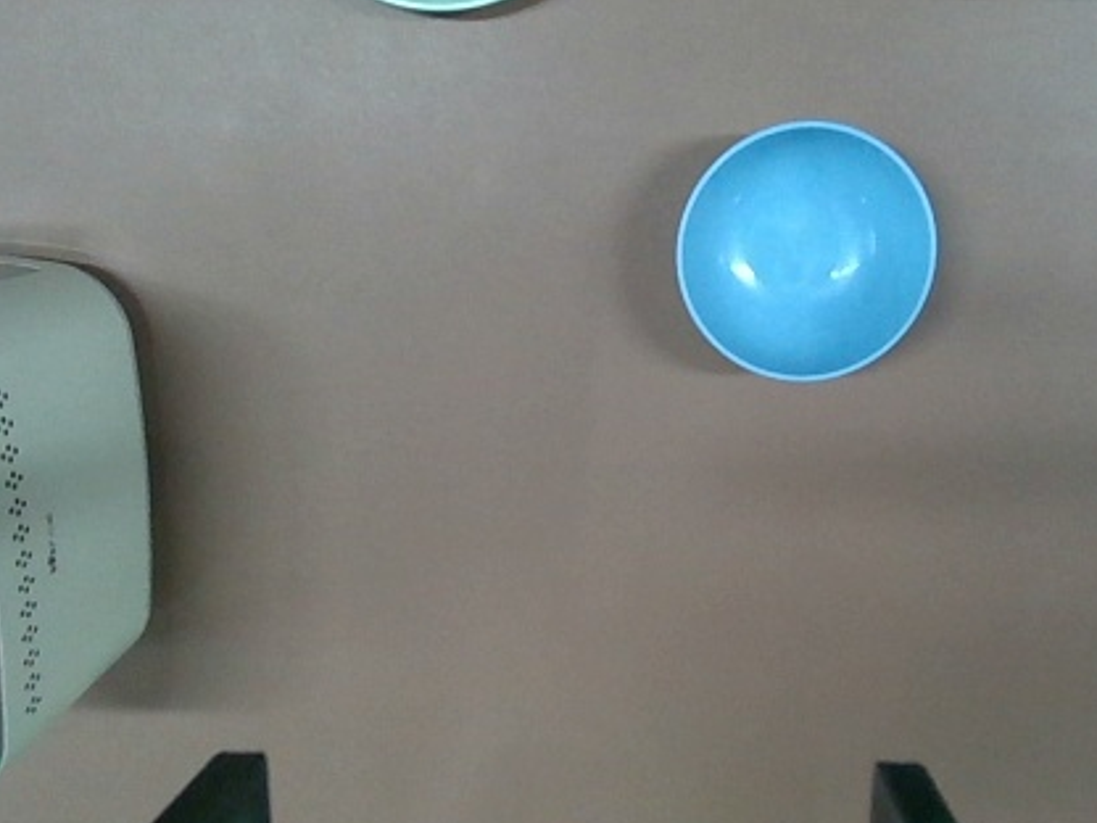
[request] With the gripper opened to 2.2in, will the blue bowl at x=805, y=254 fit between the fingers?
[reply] No.
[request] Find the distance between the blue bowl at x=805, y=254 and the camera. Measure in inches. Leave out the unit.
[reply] 22.6
